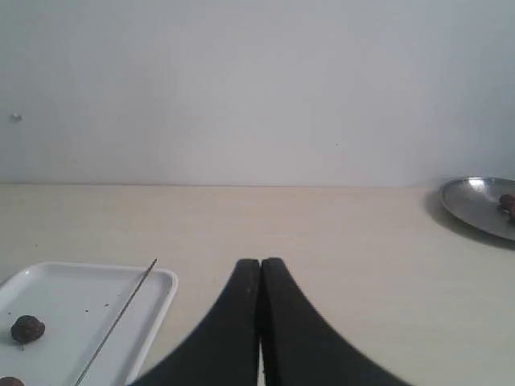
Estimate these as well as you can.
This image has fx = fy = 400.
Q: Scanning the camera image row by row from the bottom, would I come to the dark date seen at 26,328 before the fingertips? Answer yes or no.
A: Yes.
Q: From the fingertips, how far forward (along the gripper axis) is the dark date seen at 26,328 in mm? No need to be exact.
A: 198 mm or so.
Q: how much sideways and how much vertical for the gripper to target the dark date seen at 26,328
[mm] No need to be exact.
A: Needs 210 mm to the left and 185 mm down to point at the dark date seen at 26,328.
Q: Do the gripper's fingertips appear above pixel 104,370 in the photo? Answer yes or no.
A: Yes.
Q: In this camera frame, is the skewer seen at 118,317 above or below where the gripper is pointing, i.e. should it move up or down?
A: Head down to aim at the skewer seen at 118,317.
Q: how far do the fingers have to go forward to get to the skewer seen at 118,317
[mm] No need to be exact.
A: Roughly 230 mm.
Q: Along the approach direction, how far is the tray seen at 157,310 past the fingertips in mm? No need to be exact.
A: 239 mm from the fingertips.
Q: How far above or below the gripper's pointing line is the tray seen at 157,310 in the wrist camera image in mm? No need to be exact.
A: About 199 mm down.
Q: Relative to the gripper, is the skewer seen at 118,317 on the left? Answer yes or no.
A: yes
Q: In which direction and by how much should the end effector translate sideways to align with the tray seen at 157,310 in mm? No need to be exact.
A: Roughly 101 mm to the left.
